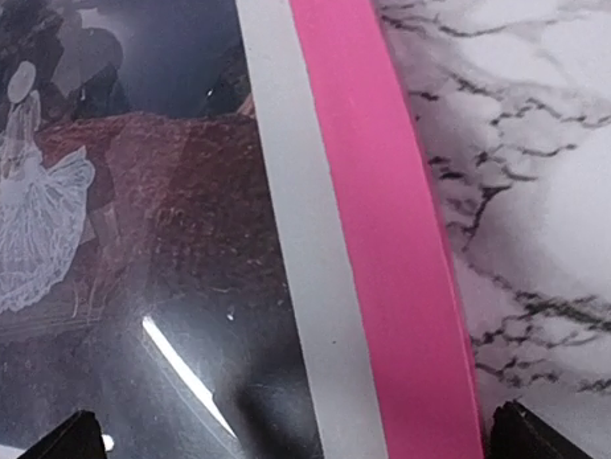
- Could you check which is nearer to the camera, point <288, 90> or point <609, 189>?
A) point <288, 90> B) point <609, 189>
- B
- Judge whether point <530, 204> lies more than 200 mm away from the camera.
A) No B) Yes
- A
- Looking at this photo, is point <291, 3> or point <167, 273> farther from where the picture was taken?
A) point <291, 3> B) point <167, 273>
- B
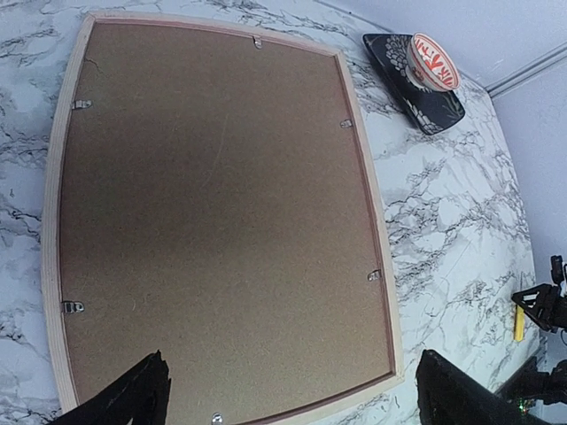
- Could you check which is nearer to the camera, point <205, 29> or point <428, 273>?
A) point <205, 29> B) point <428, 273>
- A
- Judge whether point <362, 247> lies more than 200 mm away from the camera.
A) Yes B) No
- A
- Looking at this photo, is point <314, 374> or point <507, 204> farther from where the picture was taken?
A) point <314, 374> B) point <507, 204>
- B
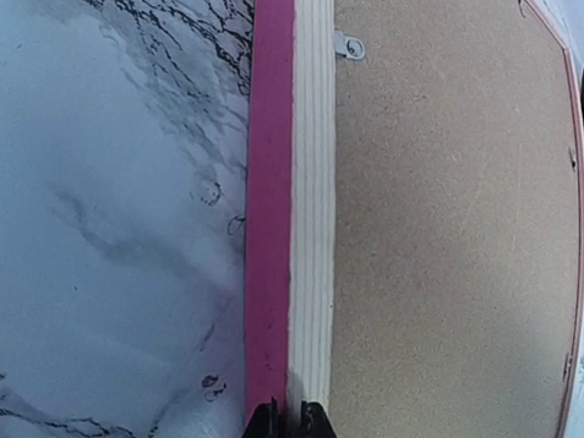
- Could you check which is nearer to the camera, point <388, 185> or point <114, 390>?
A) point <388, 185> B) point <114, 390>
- B
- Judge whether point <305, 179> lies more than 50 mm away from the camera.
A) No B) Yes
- B
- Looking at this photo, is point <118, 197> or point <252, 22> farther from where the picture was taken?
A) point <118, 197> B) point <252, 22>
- B
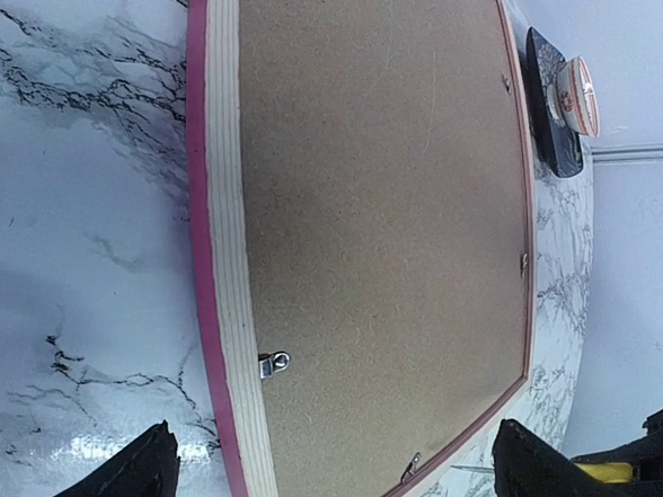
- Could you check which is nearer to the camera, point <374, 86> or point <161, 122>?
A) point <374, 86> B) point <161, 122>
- B
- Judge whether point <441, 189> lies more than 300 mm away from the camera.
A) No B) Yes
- A
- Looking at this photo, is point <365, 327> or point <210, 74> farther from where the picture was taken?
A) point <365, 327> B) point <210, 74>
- A
